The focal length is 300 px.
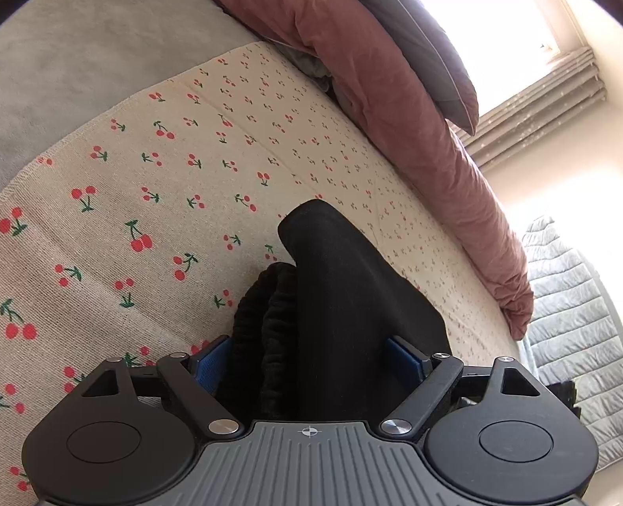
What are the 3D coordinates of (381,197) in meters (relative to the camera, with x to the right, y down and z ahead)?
(0.109, -0.086, 0.442)

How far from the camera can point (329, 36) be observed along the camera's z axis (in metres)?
0.416

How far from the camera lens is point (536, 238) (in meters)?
1.586

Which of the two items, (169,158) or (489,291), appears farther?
(489,291)

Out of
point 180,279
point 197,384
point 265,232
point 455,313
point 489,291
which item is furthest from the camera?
point 489,291

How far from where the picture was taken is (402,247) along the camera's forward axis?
40.9cm

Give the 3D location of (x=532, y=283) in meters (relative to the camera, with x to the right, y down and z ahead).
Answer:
(1.344, 0.163, 1.414)

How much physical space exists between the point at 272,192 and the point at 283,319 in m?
0.135

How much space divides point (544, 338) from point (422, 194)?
1.258 meters

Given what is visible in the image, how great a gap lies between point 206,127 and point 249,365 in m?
0.177

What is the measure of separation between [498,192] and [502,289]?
1744 mm

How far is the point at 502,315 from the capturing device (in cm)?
103.6

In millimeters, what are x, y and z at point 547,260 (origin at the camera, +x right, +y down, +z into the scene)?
(1511, 22, 1443)

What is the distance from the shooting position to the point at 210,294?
0.143m

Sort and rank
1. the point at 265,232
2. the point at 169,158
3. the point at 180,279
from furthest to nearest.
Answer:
the point at 265,232 > the point at 169,158 > the point at 180,279

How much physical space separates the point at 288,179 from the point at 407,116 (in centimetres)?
39.2

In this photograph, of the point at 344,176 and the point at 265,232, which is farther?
the point at 344,176

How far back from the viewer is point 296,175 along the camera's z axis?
274 mm

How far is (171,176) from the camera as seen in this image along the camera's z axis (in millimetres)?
156

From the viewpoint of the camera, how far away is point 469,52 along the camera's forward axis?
1.710 m

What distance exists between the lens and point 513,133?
2.051m

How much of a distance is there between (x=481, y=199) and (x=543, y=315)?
113.5 cm

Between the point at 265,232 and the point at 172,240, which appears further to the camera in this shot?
the point at 265,232
